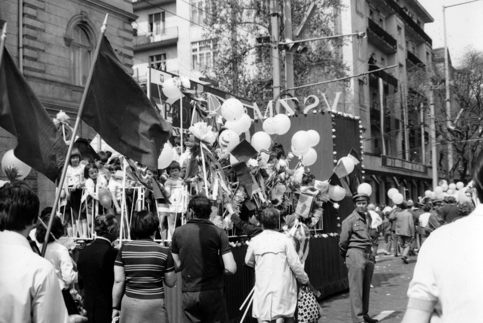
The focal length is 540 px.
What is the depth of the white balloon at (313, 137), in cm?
992.2
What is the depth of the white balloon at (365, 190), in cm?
1211.7
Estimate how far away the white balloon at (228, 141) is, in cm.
765.2
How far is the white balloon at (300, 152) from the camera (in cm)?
975.8
